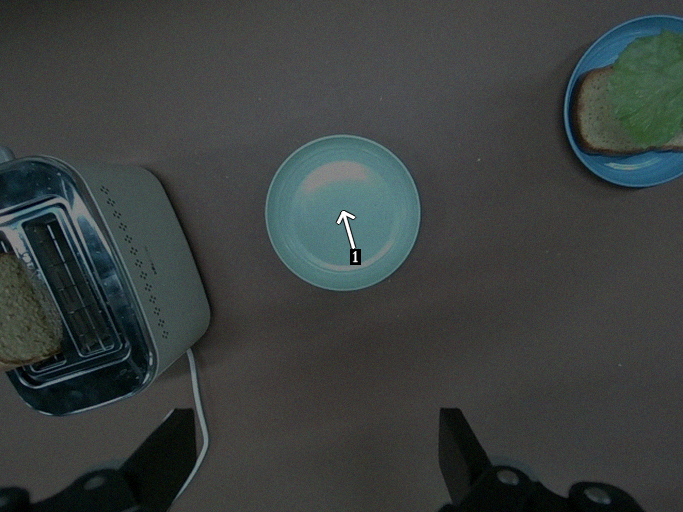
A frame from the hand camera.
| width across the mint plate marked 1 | 7.9 inches |
